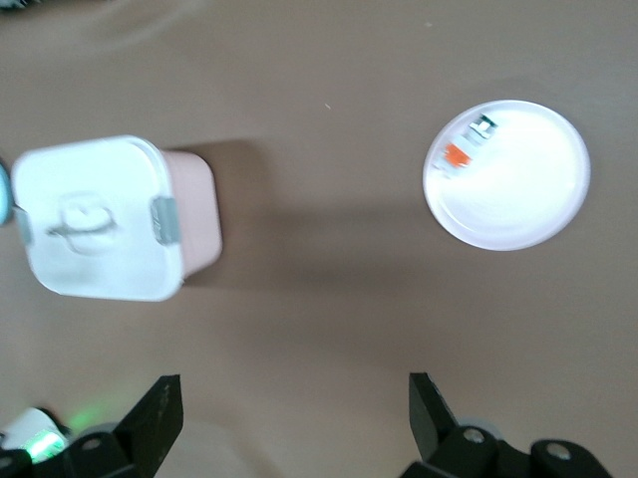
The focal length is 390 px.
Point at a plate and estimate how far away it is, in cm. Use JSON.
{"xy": [521, 189], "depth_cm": 48.5}
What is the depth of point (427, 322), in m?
0.569
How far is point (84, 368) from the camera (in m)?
0.928
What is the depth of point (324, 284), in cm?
62.4
